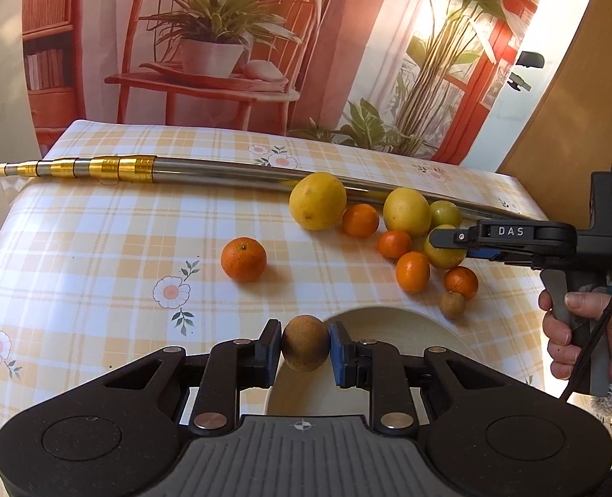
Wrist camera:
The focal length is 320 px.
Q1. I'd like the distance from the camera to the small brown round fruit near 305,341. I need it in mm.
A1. 135

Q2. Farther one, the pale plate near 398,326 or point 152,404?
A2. pale plate near 398,326

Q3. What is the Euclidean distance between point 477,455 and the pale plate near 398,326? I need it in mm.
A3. 213

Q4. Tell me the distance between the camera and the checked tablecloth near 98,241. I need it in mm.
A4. 247

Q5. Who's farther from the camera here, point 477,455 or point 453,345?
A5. point 453,345

